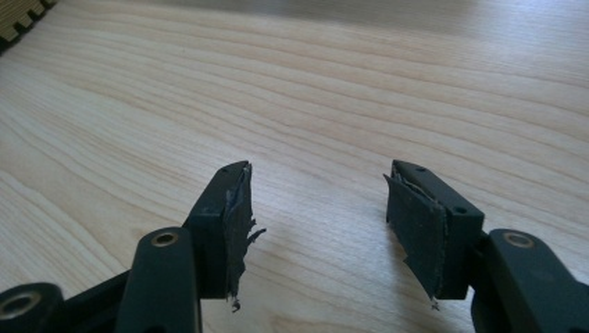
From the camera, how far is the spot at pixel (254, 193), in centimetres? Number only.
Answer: 13.0
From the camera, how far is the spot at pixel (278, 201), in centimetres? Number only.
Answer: 12.5
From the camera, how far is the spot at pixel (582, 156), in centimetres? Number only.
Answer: 10.8
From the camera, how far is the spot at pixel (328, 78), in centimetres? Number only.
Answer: 15.5
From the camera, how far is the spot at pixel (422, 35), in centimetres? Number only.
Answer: 15.6
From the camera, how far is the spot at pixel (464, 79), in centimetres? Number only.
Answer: 13.6
